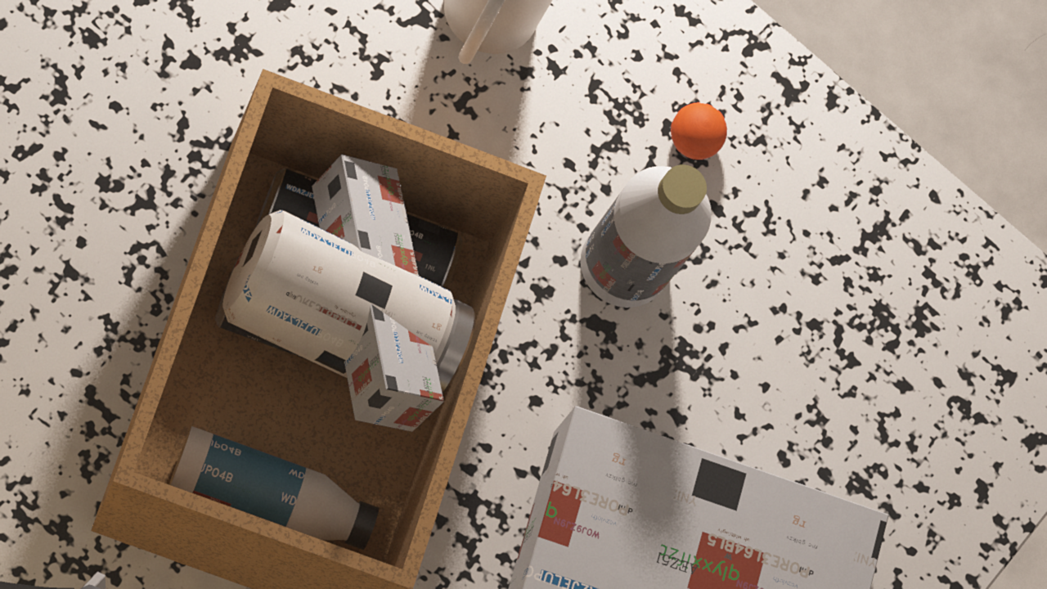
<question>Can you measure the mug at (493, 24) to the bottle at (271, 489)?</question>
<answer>approx. 0.37 meters</answer>
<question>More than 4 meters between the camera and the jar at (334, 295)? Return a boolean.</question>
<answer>false</answer>
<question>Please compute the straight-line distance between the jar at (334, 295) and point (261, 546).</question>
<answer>approx. 0.17 meters</answer>
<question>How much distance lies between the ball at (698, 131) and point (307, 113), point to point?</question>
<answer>approx. 0.30 meters</answer>
